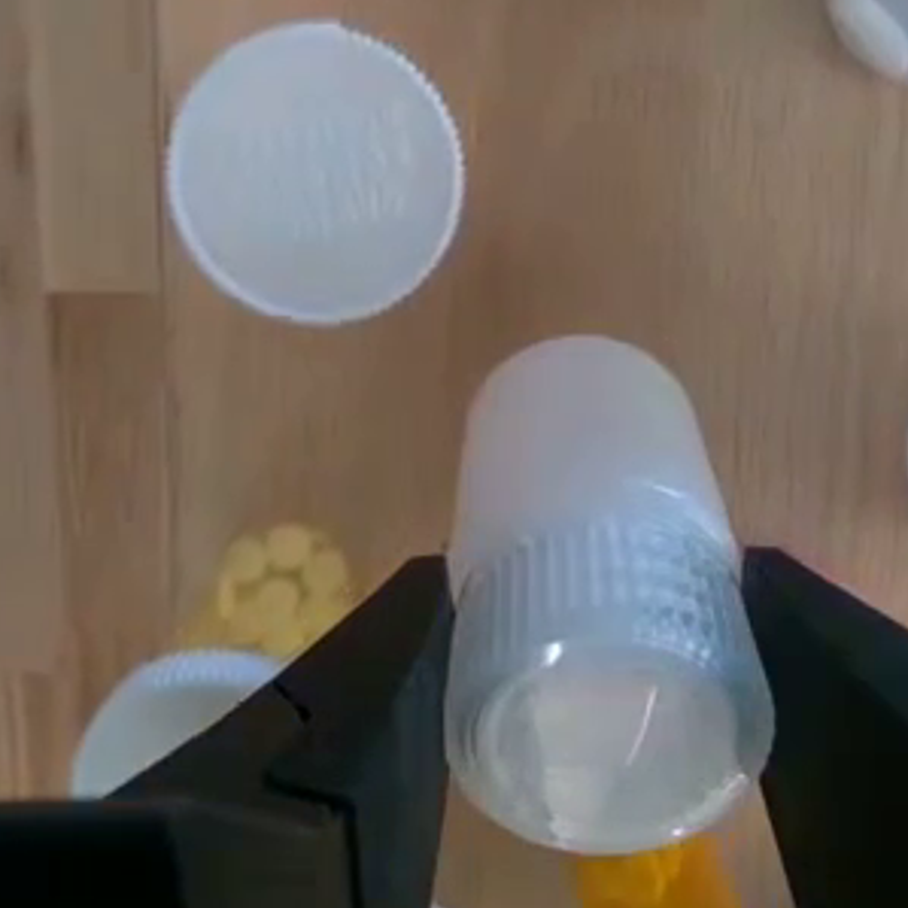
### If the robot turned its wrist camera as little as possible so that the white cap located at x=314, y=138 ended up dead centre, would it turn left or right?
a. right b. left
b.

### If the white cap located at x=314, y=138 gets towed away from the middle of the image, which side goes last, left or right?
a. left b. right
b.

